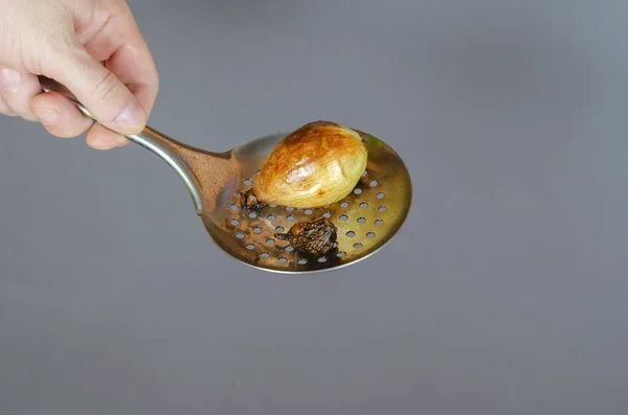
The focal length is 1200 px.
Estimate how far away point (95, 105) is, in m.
0.57
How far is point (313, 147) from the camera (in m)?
0.61
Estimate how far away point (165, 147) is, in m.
0.61
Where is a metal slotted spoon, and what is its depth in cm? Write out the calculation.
Position in the image: (269, 222)
Edge pixels: (43, 87), (398, 228)
Apparent size = √((398 - 43)² + (228 - 87)²) = 382 px
True size ≈ 19.6 cm
Distance = focal length × true size / apparent size = 1200 × 19.6 / 382 = 61.6 cm
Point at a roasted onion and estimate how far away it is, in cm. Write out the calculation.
Position in the image: (312, 166)
Edge pixels: (247, 201), (363, 143)
Apparent size = √((363 - 247)² + (201 - 143)²) = 130 px
True size ≈ 6.6 cm
Distance = focal length × true size / apparent size = 1200 × 6.6 / 130 = 60.9 cm
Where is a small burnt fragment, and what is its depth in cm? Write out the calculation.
Position in the image: (312, 236)
Edge pixels: (276, 236), (336, 236)
Apparent size = 336 - 276 = 60 px
True size ≈ 3.0 cm
Distance = focal length × true size / apparent size = 1200 × 3.0 / 60 = 60.0 cm
